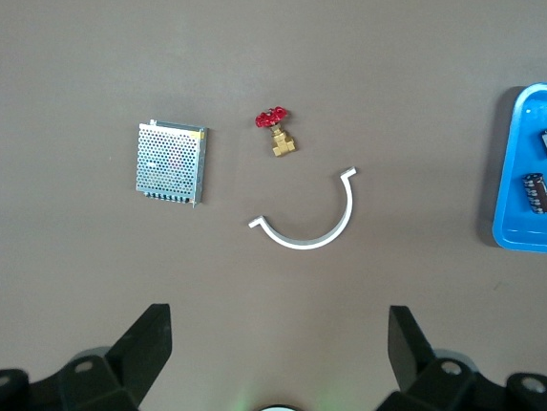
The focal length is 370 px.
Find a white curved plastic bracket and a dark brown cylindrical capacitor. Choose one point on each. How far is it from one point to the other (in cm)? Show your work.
White curved plastic bracket: pixel (322, 241), depth ≈ 62.4 cm
Dark brown cylindrical capacitor: pixel (536, 188), depth ≈ 58.1 cm
Offset in the image plane ≈ 34.8 cm
Depth offset = 62.4 − 58.1 = 4.3 cm
Straight-line distance = √(offset in the image plane² + depth offset²) = √(34.8² + 4.3²) = 35.1 cm
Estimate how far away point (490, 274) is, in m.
0.640
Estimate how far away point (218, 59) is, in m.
0.596
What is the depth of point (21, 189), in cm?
65.0
